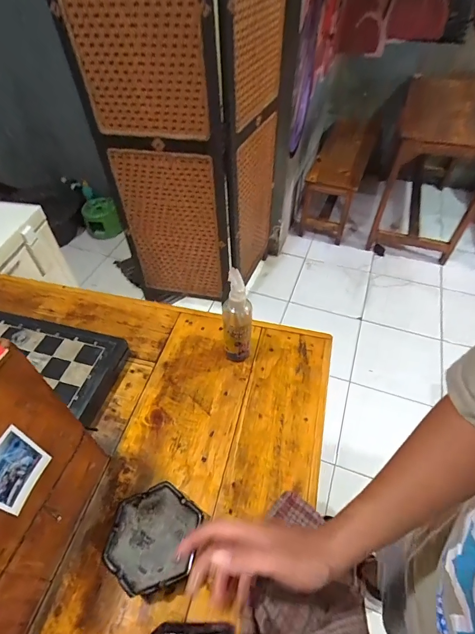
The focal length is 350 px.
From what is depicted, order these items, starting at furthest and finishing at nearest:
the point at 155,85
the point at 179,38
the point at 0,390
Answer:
the point at 155,85
the point at 179,38
the point at 0,390

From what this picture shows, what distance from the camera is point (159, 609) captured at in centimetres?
41.6

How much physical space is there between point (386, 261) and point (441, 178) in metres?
0.89

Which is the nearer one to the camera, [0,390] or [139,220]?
[0,390]

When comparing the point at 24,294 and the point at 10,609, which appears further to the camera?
the point at 24,294

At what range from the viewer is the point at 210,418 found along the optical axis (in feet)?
1.87

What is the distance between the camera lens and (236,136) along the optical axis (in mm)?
1264

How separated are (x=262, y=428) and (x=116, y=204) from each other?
51.82 inches

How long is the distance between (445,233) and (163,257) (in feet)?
6.16

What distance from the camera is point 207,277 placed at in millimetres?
1723

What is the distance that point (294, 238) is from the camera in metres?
2.22

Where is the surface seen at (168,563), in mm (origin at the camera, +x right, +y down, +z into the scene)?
(-86, 307, 434)

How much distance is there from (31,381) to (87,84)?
1.23 m

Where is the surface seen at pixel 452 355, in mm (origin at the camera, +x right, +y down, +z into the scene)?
(1042, 186, 1691)

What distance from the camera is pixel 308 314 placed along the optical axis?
1920 mm

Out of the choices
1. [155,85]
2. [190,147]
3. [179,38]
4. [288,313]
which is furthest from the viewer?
[288,313]

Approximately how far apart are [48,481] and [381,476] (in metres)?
0.37

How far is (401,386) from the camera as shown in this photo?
5.231ft

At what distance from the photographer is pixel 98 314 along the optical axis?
734mm

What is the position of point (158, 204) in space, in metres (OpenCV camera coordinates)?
(-0.334, -0.473, 1.462)

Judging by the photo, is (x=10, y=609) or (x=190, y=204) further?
(x=190, y=204)

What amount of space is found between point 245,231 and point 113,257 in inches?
37.58

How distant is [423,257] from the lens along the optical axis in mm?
2089
